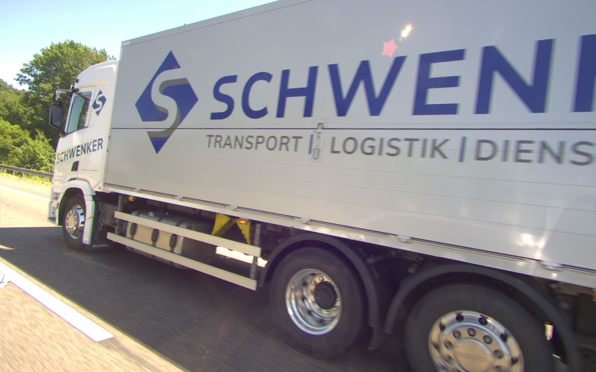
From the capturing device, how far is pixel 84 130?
17.6ft

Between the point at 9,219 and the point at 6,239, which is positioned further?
the point at 9,219

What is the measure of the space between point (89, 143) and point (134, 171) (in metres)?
1.64

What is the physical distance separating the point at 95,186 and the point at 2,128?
156ft

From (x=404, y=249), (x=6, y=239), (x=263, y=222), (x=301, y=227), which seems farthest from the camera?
(x=6, y=239)

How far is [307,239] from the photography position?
9.79 ft

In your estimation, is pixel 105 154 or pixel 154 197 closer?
pixel 154 197

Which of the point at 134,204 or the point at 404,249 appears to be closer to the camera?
the point at 404,249

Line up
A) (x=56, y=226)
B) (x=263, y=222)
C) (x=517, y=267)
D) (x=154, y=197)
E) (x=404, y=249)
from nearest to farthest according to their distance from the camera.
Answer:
1. (x=517, y=267)
2. (x=404, y=249)
3. (x=263, y=222)
4. (x=154, y=197)
5. (x=56, y=226)

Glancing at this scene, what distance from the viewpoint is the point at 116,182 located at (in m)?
4.83

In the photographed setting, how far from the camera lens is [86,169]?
17.8 ft

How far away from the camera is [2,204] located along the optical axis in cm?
991

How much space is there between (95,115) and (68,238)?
2.70 metres

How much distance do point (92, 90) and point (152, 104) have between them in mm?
1888

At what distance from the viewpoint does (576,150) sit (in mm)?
2022

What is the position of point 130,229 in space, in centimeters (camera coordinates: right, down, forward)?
(-250, 50, 455)

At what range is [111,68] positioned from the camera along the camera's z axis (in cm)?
542

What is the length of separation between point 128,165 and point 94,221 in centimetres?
131

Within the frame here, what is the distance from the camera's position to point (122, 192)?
185 inches

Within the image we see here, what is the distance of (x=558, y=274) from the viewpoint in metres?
1.94

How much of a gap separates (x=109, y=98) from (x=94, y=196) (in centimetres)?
160

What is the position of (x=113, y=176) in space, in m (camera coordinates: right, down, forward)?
(-2.95, -0.27, 4.87)

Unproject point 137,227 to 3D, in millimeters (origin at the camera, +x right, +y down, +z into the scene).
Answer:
(-2363, 461, 4470)
